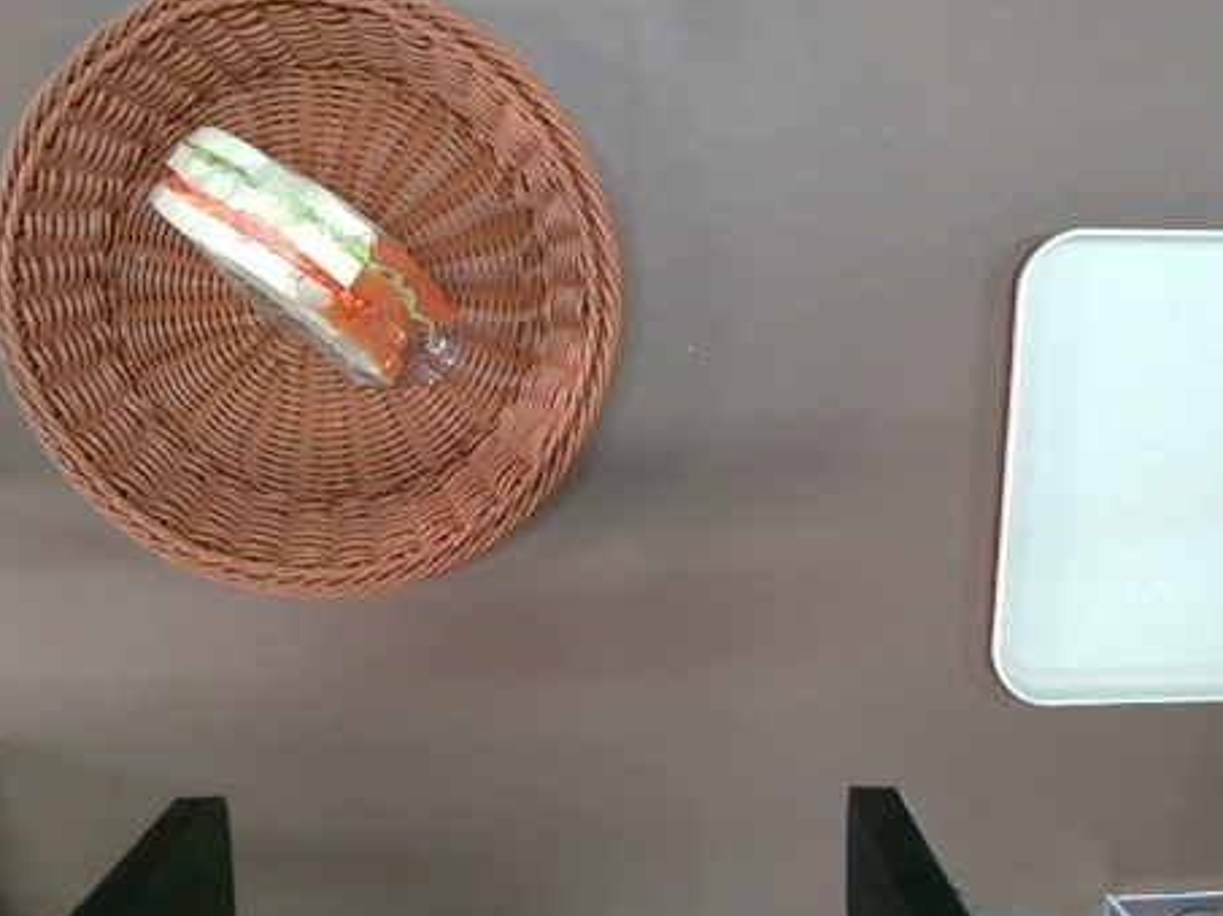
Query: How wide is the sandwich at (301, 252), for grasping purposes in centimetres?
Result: Maybe 5.8 centimeters.
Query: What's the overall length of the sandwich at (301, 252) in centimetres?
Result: Roughly 16.5 centimeters at its longest.
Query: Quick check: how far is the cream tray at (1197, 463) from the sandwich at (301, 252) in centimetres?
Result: Straight line: 48.3 centimeters.
